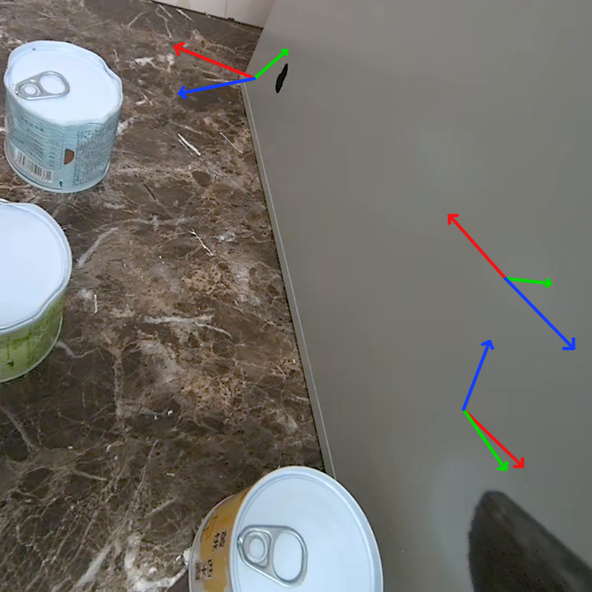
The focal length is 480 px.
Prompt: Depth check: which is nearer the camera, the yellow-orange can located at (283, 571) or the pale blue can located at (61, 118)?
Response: The yellow-orange can

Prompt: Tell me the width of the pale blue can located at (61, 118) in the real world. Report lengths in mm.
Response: Around 71 mm

